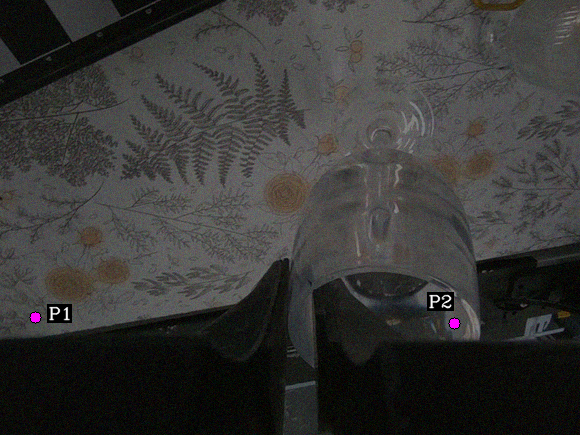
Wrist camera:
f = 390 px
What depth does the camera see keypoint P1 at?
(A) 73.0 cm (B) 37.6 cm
(B) 37.6 cm

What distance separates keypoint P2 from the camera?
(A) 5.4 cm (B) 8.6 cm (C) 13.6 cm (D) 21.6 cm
(C) 13.6 cm

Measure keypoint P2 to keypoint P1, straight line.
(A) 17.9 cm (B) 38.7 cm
(B) 38.7 cm

